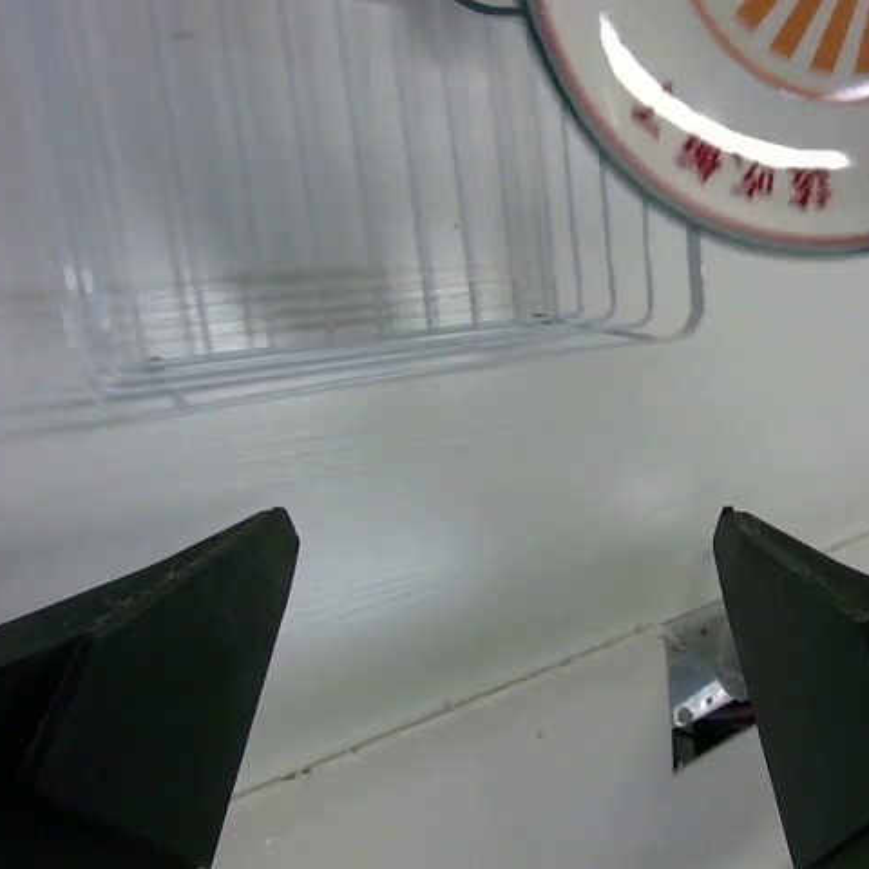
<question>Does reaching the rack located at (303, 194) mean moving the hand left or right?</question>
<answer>Left.</answer>
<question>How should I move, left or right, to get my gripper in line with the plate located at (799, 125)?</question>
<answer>Right.</answer>
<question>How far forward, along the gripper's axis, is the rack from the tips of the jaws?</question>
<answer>271 mm.</answer>
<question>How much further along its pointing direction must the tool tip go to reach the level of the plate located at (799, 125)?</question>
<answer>113 mm.</answer>
